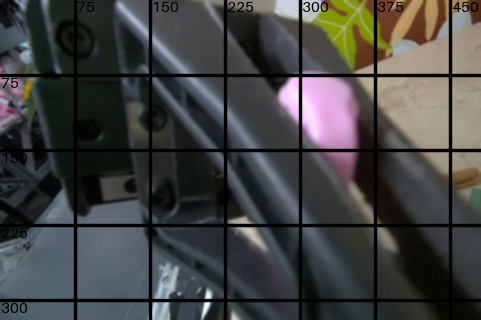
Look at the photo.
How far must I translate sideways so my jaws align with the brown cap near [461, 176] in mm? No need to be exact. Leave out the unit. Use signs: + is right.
222

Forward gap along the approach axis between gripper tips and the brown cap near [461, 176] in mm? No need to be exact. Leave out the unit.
167

